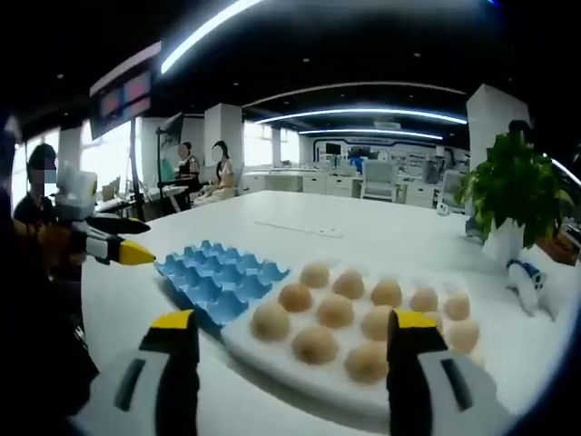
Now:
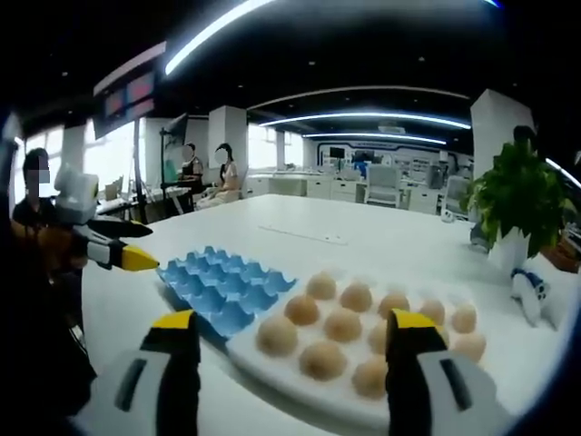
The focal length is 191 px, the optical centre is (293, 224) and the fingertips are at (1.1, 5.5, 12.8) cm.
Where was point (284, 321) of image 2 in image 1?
[277, 308]
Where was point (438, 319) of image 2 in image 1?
[430, 306]
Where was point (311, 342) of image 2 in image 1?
[304, 328]
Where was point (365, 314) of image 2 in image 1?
[357, 301]
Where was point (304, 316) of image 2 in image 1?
[297, 303]
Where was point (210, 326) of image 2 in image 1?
[206, 315]
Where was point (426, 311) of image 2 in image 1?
[418, 298]
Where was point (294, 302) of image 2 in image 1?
[288, 290]
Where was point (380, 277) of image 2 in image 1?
[374, 266]
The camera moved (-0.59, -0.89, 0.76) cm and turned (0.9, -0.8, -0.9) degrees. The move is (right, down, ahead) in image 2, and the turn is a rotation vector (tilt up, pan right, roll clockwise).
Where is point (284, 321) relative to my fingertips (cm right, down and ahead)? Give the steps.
Match in image 1: (277, 308)
Lens distortion: too large to triangulate
Depth ≈ 16.9 cm
Right of the camera ≈ -0.8 cm
Down from the camera ≈ 9.4 cm
Offset = (right, down, depth) − fingertips = (-0.8, 9.4, 16.9) − (1.1, 5.5, 12.8) = (-1.9, 3.9, 4.1) cm
Is that point where the fingertips would close? no
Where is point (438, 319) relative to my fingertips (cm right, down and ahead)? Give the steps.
Match in image 1: (430, 306)
Lens distortion: too large to triangulate
Depth ≈ 15.2 cm
Right of the camera ≈ 16.7 cm
Down from the camera ≈ 10.9 cm
Offset = (right, down, depth) − fingertips = (16.7, 10.9, 15.2) − (1.1, 5.5, 12.8) = (15.6, 5.4, 2.4) cm
Is that point where the fingertips would close? no
